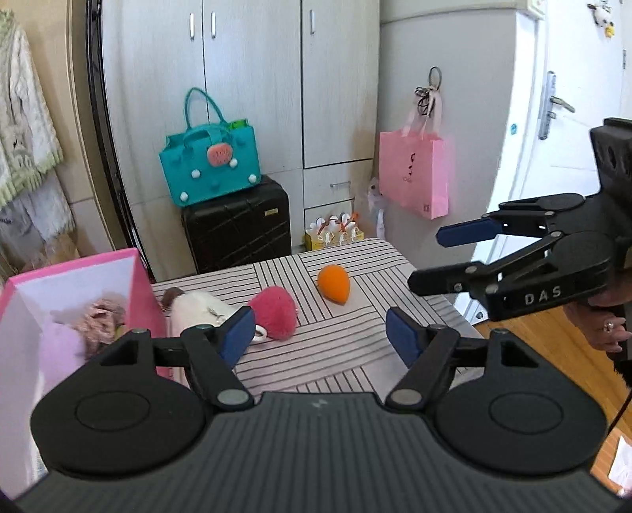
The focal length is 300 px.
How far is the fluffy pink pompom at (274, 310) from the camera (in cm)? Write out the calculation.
Actual size ~ 5.7 cm
Edges: (260, 292), (292, 334)
Size in the image = sqrt((292 - 260)**2 + (334 - 292)**2) = 53 px
Distance = focal length * actual size / size in the image = 300 * 5.7 / 53 = 32.3 cm
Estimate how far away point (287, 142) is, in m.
1.037
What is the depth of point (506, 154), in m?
0.637
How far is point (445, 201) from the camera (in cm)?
86.0
